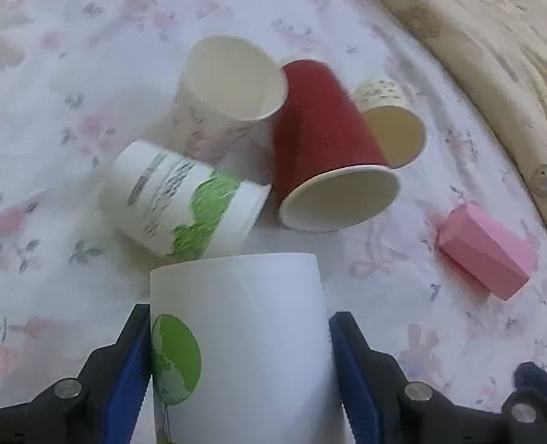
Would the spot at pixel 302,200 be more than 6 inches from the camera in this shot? yes
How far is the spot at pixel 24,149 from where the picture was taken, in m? The camera is 0.202 metres from the spot at pixel 24,149.
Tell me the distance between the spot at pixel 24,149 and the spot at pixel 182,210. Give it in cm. My estimate is 12.0 centimetres.
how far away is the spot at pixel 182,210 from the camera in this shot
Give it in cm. 19.0 centimetres, roughly.
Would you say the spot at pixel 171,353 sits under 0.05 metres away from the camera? no
